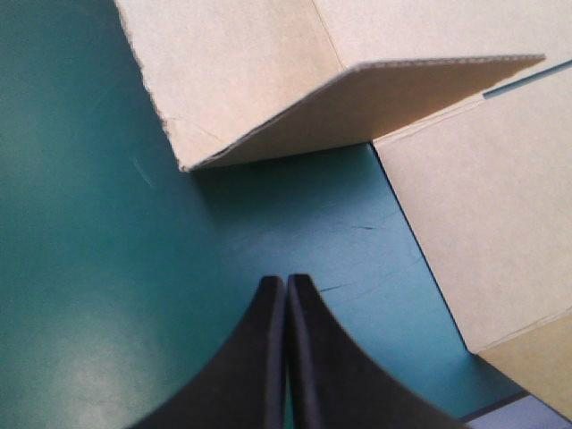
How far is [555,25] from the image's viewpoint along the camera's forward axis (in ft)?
0.778

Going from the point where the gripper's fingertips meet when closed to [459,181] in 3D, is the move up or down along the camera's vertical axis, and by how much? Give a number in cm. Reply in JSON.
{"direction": "up", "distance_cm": 3.7}

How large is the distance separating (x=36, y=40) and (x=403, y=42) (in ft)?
0.619

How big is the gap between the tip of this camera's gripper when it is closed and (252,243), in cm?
8.9

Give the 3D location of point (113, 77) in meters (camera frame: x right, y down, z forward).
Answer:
(-0.085, -0.058, 0.224)

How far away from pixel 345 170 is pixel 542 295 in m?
0.106

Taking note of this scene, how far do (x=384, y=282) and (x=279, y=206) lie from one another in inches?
2.37

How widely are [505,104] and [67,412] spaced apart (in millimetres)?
249

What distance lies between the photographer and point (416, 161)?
0.218 metres

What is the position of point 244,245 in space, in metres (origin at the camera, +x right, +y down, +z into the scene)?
(-0.018, 0.025, 0.207)

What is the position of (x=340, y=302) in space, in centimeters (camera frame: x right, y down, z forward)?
(2.7, 5.0, 20.1)

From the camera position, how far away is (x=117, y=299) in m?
0.200

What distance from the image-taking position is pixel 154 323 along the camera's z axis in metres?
0.198

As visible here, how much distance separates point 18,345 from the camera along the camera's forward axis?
0.194 metres

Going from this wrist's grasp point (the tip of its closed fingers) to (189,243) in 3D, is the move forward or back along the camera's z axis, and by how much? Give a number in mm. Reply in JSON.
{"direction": "forward", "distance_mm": 86}

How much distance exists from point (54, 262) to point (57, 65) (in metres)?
0.099

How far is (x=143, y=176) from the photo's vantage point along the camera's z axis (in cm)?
21.3

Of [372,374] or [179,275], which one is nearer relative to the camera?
[372,374]

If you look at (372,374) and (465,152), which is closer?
(372,374)

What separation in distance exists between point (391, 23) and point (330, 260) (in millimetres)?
129

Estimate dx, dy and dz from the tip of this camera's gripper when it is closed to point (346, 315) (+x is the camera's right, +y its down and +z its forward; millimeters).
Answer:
(27, 24, 80)

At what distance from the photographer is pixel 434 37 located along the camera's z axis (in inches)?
9.20

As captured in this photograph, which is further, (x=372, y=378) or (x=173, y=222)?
(x=173, y=222)

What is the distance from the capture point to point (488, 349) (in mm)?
198

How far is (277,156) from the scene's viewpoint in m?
0.209
